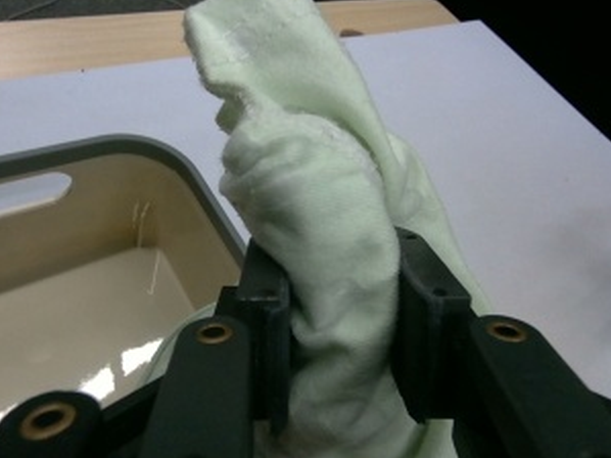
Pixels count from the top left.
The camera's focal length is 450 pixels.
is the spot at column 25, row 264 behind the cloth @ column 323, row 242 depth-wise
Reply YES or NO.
YES

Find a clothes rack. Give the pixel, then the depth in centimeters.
clothes rack not visible

